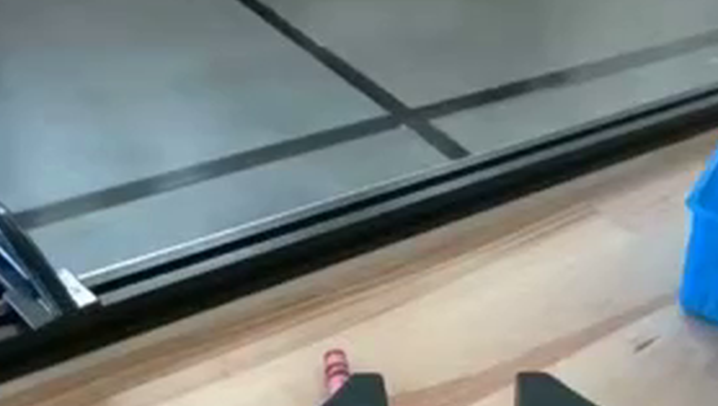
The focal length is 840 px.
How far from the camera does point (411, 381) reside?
317mm

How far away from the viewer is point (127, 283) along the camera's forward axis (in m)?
0.334

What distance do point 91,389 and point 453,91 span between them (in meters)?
2.302

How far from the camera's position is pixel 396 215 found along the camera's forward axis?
0.390 m

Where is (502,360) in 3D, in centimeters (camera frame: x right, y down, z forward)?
(5.7, 6.3, 33.0)

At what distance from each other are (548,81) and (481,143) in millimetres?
499

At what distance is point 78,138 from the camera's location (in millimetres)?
2132

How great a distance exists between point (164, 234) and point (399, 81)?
1004mm

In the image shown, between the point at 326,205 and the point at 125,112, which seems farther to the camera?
the point at 125,112

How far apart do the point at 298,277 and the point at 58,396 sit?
110mm

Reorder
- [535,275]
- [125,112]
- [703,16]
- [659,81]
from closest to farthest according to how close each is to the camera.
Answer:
[535,275] → [125,112] → [659,81] → [703,16]

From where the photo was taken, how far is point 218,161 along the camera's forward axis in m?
2.094

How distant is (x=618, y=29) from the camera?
10.118 ft

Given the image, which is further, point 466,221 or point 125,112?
point 125,112

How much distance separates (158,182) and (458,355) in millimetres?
1743

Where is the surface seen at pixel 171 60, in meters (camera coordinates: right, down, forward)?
(-0.554, -0.417, 2.537)

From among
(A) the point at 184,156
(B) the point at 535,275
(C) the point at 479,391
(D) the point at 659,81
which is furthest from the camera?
(D) the point at 659,81

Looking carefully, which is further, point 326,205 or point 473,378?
point 326,205

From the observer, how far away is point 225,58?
2.587 metres

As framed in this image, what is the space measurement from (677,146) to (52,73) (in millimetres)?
2206

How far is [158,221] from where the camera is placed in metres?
1.863

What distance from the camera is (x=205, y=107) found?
91.37 inches

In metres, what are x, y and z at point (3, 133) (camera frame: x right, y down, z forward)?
(-0.881, -0.170, 2.113)
